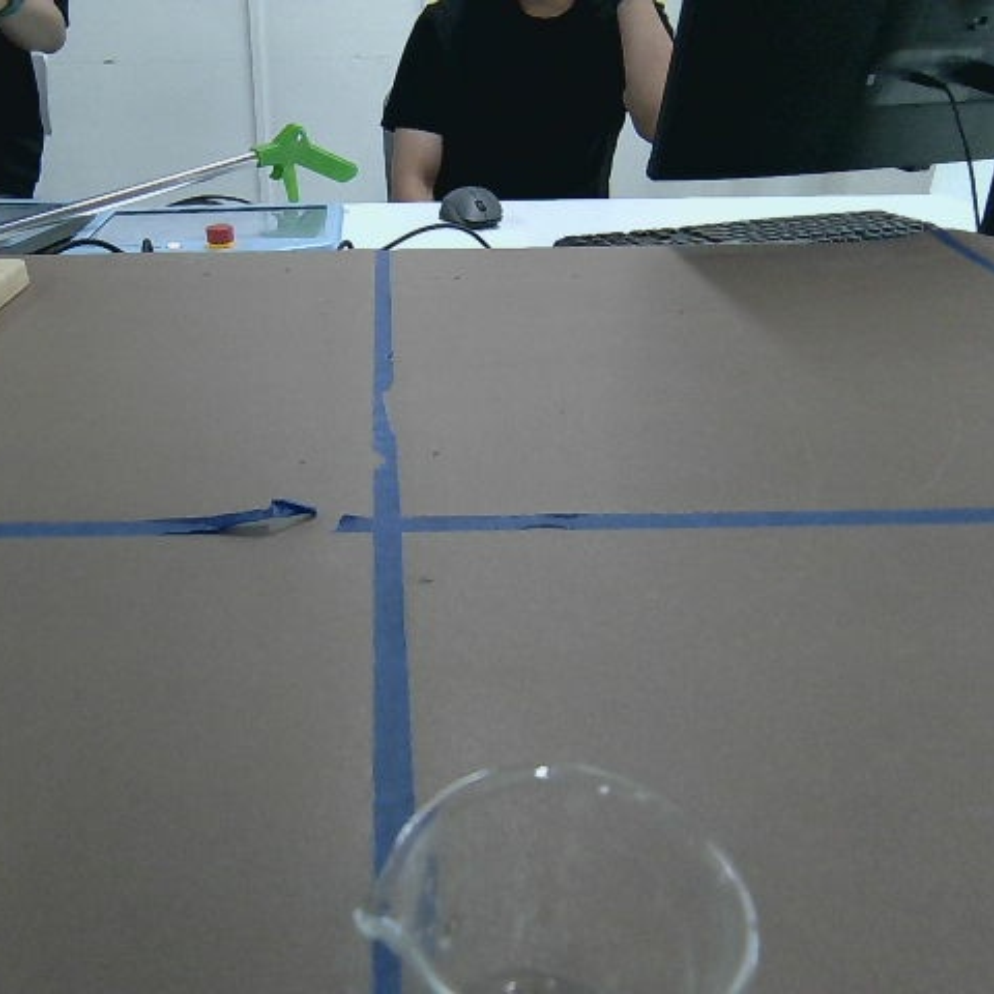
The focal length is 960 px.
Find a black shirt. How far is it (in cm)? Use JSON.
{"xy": [518, 92], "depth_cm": 161.7}
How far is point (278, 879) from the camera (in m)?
0.209
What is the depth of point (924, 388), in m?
0.454
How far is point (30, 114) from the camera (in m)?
1.605
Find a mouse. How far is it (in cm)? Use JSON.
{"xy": [473, 206], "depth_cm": 120.9}
